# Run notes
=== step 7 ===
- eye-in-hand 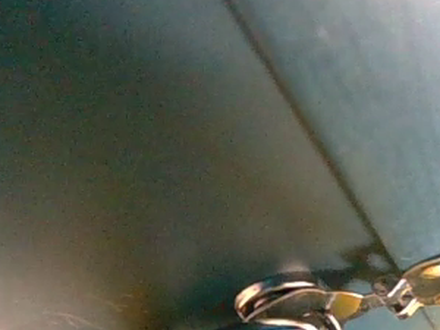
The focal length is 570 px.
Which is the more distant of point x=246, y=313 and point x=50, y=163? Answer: Point x=246, y=313.
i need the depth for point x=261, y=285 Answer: 2.7 in.
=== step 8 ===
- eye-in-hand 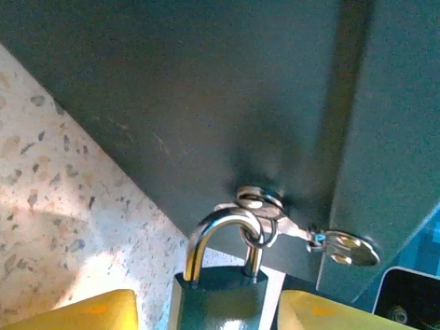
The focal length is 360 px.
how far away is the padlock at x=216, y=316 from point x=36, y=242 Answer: 1.8 in.
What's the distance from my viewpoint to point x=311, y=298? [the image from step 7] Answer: 2.9 in.
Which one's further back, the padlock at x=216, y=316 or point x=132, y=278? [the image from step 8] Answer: Point x=132, y=278.
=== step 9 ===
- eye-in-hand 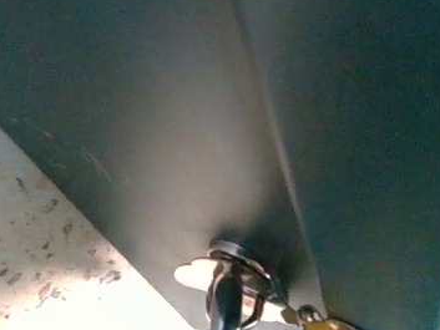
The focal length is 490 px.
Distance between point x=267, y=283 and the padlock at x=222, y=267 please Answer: 0.3 in.
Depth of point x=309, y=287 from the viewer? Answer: 3.3 in.
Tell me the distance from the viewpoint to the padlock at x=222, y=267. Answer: 3.4 in.
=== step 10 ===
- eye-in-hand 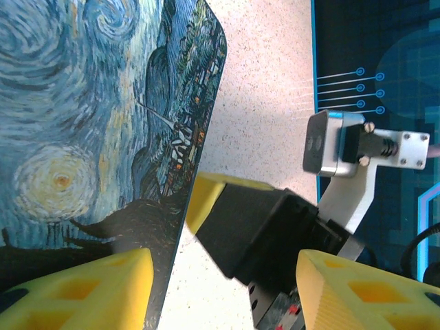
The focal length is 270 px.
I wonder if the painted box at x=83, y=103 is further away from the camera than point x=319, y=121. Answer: No.
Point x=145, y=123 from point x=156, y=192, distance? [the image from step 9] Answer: 0.7 in.
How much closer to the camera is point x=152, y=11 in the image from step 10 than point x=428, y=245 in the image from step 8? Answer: 20.1 in.
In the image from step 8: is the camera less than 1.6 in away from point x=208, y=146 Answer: No.
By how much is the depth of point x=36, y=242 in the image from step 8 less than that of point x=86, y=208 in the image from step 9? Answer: 0.8 in.
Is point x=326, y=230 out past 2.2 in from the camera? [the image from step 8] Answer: Yes.
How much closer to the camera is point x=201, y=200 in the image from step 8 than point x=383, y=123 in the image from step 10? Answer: 19.5 in.
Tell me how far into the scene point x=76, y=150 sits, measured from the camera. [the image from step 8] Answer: 3.4 in.
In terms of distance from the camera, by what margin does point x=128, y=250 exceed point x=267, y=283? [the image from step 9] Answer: 1.1 in.
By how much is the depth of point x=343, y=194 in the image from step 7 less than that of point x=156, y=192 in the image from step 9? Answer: 1.0 in.
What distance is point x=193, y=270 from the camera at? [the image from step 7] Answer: 2.5 in.
